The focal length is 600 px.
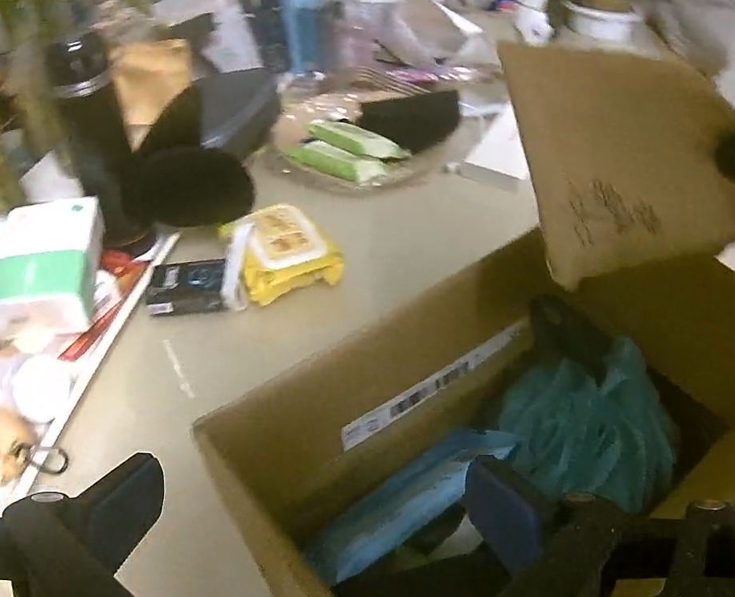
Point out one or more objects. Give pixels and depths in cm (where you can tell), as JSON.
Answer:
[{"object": "blue packet", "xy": [400, 508], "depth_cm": 29.6}, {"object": "yellow wipes pack", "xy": [289, 255], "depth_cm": 53.6}, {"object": "cardboard box", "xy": [320, 403], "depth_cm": 26.0}, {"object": "burlap bag", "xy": [626, 178], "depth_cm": 20.5}, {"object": "white-green box", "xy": [47, 266], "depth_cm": 45.6}, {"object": "glass dish", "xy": [400, 173]}]

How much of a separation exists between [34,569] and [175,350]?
0.448 m

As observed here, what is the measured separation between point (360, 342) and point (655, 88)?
16.8 cm

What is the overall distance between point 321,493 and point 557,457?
0.403 feet

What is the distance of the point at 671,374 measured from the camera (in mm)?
329

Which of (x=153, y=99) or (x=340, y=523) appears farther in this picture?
(x=153, y=99)

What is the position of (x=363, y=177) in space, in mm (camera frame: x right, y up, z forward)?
(-4, 137, 663)

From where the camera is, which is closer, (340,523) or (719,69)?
(340,523)

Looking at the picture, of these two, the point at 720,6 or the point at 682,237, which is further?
the point at 720,6

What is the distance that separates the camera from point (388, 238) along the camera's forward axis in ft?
2.016

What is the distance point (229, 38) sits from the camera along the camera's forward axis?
2.799ft

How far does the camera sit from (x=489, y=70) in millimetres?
877

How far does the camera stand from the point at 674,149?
0.209 metres

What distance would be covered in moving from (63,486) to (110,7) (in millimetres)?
487

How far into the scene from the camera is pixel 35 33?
2.055 ft

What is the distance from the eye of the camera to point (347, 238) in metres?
0.614

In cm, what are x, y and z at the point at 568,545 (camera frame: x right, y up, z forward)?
(3.2, -3.8, 8.5)

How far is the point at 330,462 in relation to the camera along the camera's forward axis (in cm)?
28.3
